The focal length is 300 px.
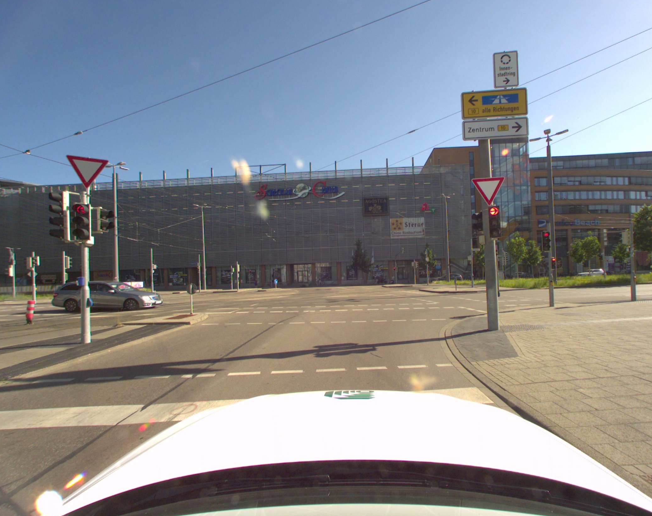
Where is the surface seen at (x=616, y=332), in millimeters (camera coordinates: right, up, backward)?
(6331, -1599, -6164)

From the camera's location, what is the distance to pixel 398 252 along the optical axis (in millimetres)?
61662

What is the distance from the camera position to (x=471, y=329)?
7790 mm

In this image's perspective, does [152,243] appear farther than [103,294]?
Yes

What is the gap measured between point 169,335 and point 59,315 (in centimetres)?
1066

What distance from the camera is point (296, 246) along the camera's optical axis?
210ft

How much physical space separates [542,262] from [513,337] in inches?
2827

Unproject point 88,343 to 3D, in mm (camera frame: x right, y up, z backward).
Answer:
(-5469, -1979, -7361)

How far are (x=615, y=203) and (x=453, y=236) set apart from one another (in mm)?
39105

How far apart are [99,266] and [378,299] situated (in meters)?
72.7

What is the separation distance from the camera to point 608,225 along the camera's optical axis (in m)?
63.6

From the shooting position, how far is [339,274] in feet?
207

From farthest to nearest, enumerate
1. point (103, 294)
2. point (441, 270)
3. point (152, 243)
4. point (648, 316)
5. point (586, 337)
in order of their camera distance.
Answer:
point (152, 243), point (441, 270), point (103, 294), point (648, 316), point (586, 337)

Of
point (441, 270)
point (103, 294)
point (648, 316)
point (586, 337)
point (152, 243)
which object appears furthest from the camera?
point (152, 243)

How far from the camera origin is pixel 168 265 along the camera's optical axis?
6726 cm

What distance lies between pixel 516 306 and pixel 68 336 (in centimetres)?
1591

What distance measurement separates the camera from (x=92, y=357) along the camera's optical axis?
6.17 meters

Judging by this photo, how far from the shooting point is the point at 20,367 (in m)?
5.52

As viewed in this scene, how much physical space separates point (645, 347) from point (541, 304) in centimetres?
910

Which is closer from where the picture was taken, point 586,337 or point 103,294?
point 586,337

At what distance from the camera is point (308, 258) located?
63.7 meters

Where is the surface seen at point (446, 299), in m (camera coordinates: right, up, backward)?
(6.78, -2.30, -16.49)

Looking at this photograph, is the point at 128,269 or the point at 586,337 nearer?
the point at 586,337
